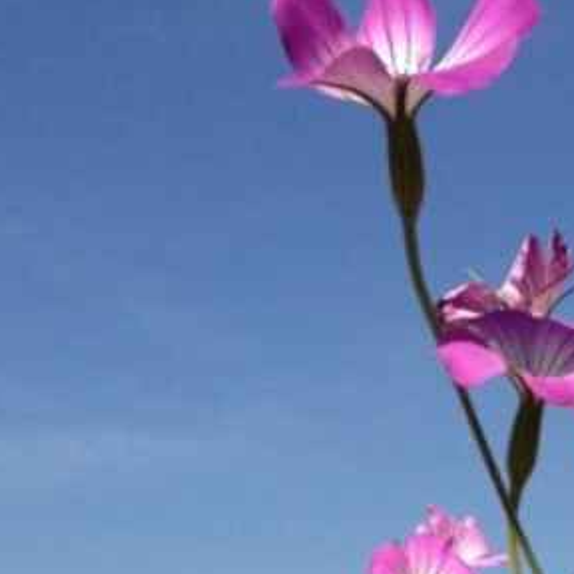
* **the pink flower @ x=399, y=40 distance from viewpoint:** 498 mm
